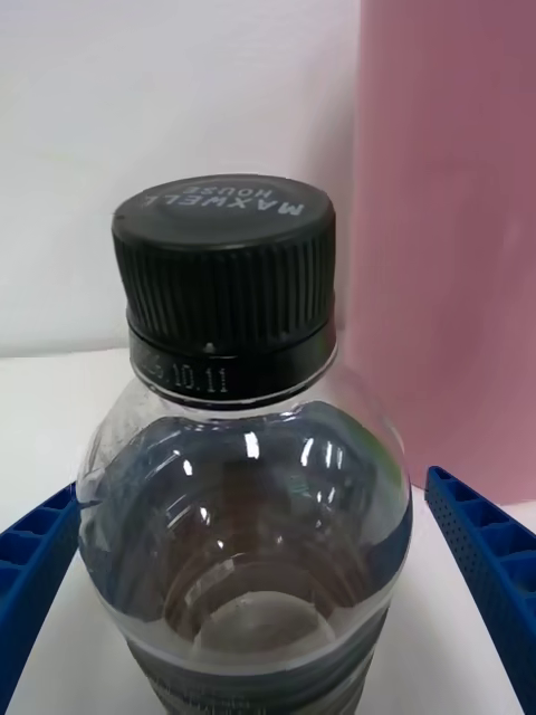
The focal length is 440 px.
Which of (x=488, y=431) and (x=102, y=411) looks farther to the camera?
(x=102, y=411)

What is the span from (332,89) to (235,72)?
57mm

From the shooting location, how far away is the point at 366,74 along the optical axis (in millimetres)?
160

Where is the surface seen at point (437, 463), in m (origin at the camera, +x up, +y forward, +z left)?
(-0.051, 0.215, -0.084)

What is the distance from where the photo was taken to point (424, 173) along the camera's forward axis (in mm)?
151

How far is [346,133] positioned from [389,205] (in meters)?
0.128

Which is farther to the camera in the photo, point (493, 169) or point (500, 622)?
point (493, 169)

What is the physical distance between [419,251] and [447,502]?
92 millimetres

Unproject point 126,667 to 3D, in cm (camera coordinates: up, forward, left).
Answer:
(-11.9, 16.8, 5.4)

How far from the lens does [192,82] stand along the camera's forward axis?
250 mm

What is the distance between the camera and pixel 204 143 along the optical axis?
0.883ft

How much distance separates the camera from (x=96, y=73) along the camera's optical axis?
0.809 feet

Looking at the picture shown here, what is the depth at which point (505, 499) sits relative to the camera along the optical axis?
0.219 meters

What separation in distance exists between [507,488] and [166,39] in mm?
296

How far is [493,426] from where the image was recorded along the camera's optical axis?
19.1cm

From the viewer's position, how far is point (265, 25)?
0.776 ft

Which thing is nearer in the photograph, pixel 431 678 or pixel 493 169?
pixel 493 169
